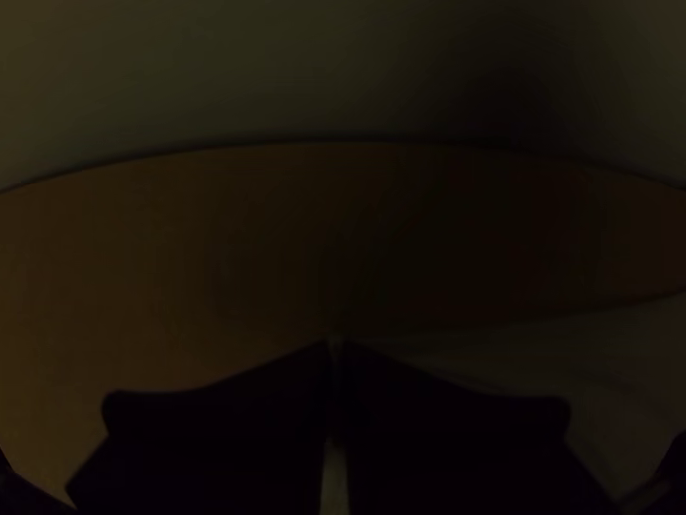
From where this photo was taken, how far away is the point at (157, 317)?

Depth: 11.8 cm.

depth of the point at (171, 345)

It's 11.3 cm away.

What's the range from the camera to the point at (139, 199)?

The camera is 13.9 cm from the point at (139, 199).

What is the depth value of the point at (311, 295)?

The camera is 12.3 cm from the point at (311, 295).

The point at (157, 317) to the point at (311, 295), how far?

Best guess: 6.4 cm.

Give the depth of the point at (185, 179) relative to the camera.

Roughly 14.3 cm from the viewpoint.

